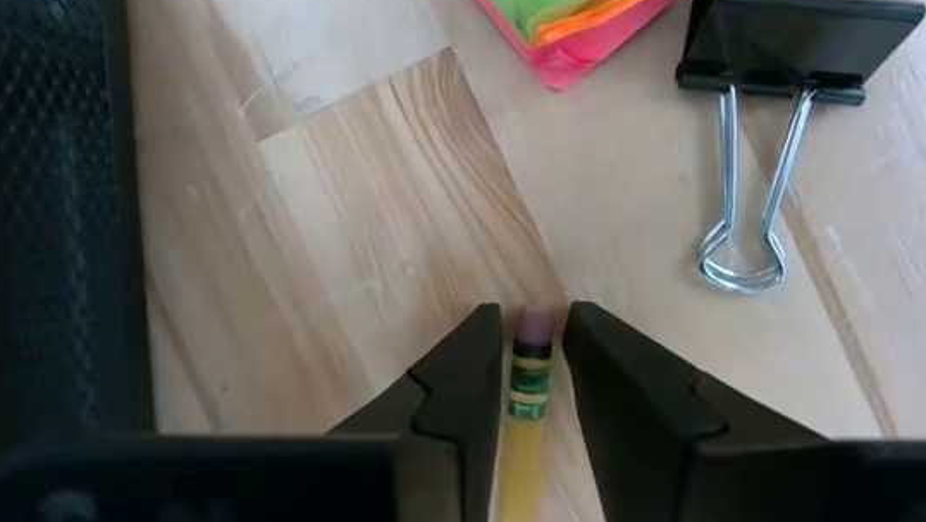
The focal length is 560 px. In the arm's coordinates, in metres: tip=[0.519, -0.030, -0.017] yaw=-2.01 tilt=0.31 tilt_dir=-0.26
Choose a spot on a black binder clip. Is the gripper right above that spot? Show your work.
Black binder clip: at (782, 73)
Where the gripper would land: (541, 332)
Gap right in the image ≈ 0.036 m
Gap up in the image ≈ 0.045 m
Image right, in the arm's axes = (cos(yaw), sin(yaw)) = (cos(-2.01), sin(-2.01)) = (-0.425, -0.905)
Image up, in the arm's axes = (-sin(yaw), cos(yaw)) = (0.905, -0.425)
Move = gap right × image right + gap up × image up = 0.036 × (-0.425, -0.905) + 0.045 × (0.905, -0.425) = (0.025, -0.052) m
Goal = tip + move = (0.519, -0.030) + (0.025, -0.052) = (0.544, -0.082) m
Length of the move = √(0.025² + (-0.052)²) = 0.058 m
Lined up (within 0.02 m)? 0.058 ≥ 0.02, so no
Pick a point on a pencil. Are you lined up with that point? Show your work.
Pencil: at (525, 419)
Where the gripper would land: (541, 332)
Gap right in the image ≈ -0.003 m
Gap up in the image ≈ -0.011 m
Image right, in the arm's axes = (cos(yaw), sin(yaw)) = (cos(-2.01), sin(-2.01)) = (-0.425, -0.905)
Image up, in the arm's axes = (-sin(yaw), cos(yaw)) = (0.905, -0.425)
Move = gap right × image right + gap up × image up = -0.003 × (-0.425, -0.905) + (-0.011) × (0.905, -0.425) = (-0.009, 0.007) m
Goal = tip + move = (0.519, -0.030) + (-0.009, 0.007) = (0.510, -0.023) m
Length of the move = √((-0.009)² + 0.007²) = 0.011 m
Lined up (within 0.02 m)? 0.011 < 0.02, so yes
